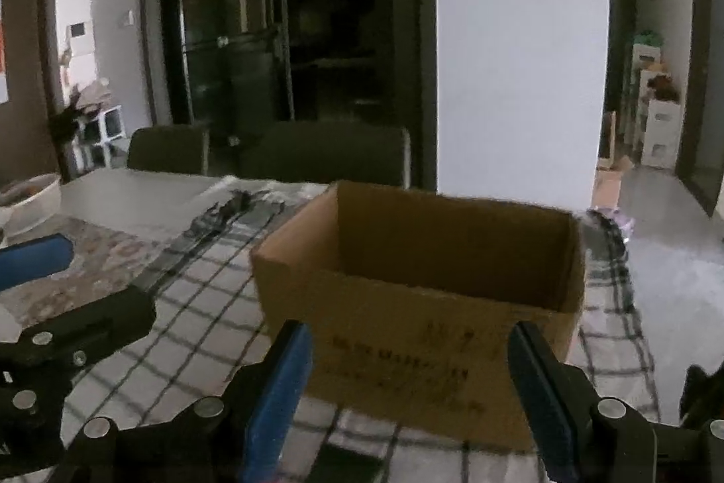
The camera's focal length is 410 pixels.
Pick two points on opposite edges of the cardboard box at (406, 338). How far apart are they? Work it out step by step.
Physical size ≈ 20.0 cm
Opposite edges: (392, 420), (432, 194)
Size in the image = √((432 - 392)² + (420 - 194)²) = 230 px
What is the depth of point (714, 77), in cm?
230.6
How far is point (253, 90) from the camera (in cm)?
176.5
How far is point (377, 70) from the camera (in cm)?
166.3
